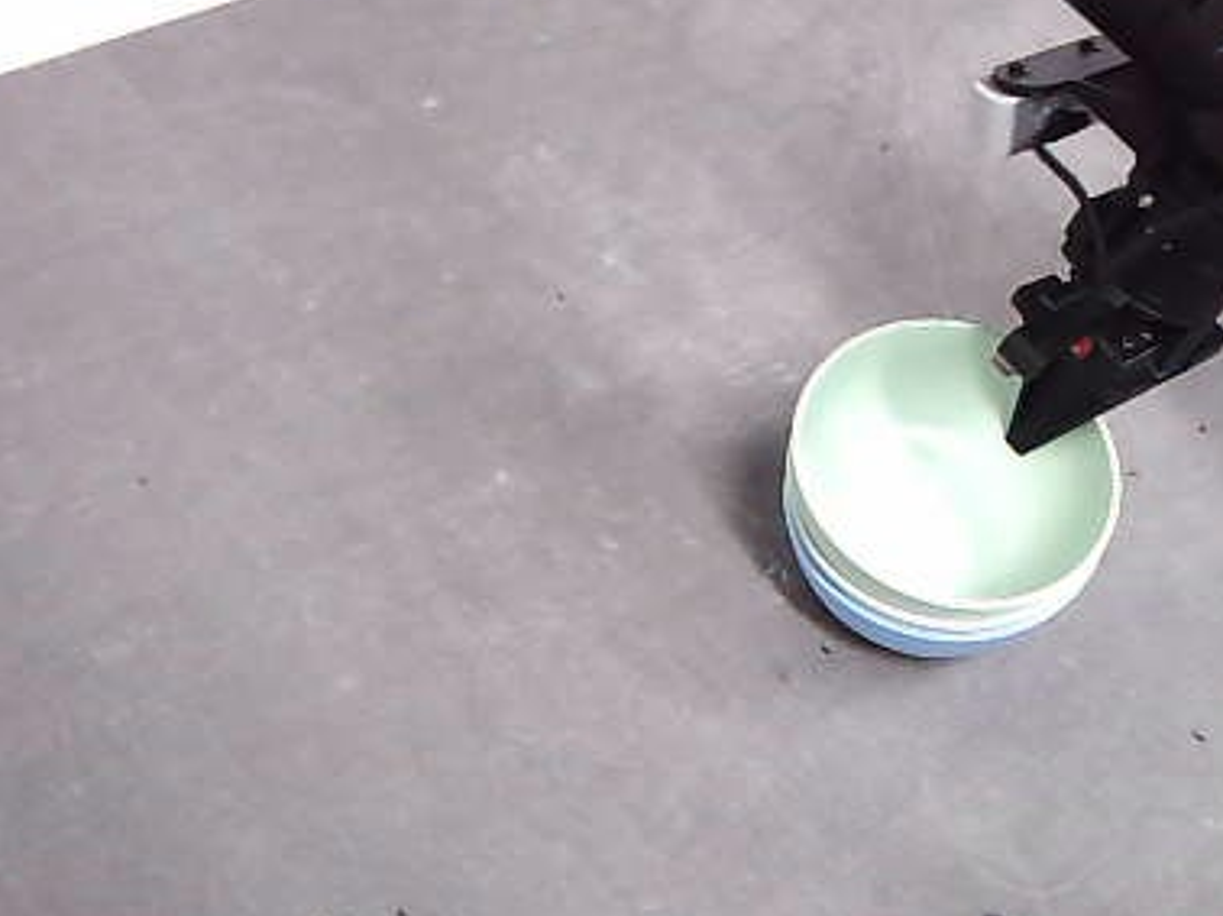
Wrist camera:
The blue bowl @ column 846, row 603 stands 0.045 m high.
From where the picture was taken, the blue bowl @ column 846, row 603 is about 0.611 m away.
